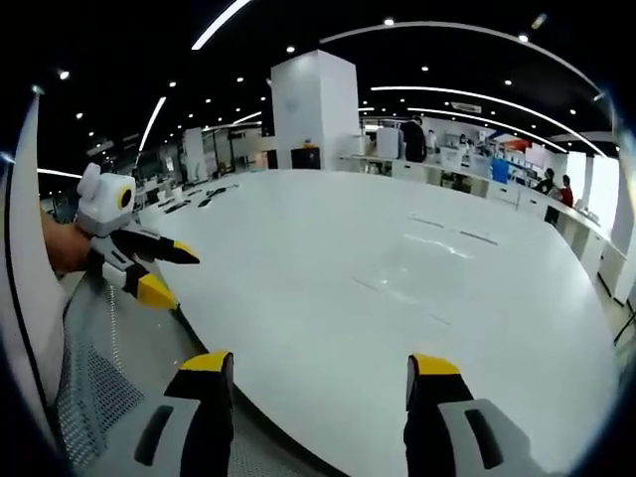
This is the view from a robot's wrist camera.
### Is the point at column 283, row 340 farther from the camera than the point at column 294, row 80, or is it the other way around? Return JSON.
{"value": "point at column 294, row 80"}

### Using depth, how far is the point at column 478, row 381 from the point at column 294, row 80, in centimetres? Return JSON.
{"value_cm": 360}

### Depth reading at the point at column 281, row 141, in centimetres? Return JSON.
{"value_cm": 301}

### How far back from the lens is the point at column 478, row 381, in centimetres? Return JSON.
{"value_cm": 15}

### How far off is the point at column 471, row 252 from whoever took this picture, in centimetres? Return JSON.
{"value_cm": 38}

